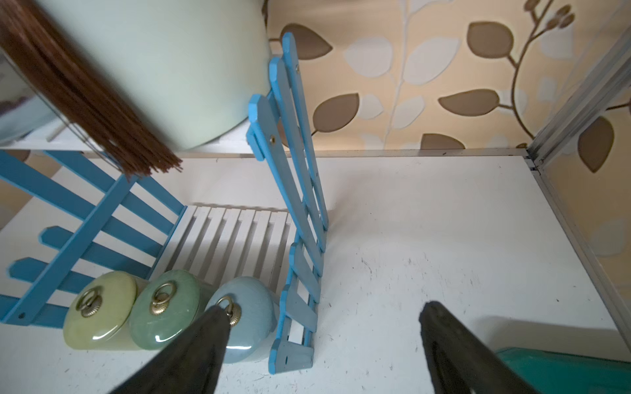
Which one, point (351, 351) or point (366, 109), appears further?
point (366, 109)

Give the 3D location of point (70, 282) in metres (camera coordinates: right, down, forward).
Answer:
(-0.309, 0.104, 0.272)

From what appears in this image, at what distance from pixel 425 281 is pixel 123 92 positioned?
39.2 cm

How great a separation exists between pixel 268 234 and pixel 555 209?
0.522 meters

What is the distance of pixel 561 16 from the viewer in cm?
30.5

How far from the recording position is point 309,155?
0.816ft

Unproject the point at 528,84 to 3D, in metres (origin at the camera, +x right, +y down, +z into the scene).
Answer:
(0.355, -0.172, 0.378)

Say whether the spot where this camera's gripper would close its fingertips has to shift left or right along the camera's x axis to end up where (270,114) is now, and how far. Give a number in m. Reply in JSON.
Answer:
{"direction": "left", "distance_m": 0.033}

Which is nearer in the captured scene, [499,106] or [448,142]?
[499,106]

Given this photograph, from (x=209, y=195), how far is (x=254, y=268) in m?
0.207

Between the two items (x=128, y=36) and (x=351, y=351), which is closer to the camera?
(x=128, y=36)

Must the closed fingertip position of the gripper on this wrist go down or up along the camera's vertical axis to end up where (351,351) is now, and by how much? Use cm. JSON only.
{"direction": "down", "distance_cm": 15.4}

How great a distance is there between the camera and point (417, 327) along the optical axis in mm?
312

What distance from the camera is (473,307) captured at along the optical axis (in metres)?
0.319

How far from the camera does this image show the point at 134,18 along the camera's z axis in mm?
86

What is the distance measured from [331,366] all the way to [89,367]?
36.1cm

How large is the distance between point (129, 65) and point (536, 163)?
25.20 inches

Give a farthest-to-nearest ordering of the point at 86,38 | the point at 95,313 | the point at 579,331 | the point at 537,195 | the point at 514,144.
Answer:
the point at 514,144, the point at 537,195, the point at 579,331, the point at 95,313, the point at 86,38

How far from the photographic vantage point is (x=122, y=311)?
25.7 cm

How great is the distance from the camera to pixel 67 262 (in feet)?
0.875

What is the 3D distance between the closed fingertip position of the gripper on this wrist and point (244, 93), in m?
0.120

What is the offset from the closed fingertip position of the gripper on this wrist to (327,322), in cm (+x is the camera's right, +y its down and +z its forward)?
(0.9, 12.9, 23.2)

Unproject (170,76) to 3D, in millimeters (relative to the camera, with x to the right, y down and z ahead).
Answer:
(-71, -51, 104)

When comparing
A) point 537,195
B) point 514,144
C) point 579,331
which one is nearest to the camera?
point 579,331

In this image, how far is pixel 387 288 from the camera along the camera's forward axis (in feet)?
1.130

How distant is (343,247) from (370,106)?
256mm

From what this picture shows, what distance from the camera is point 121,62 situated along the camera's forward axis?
3.74 inches
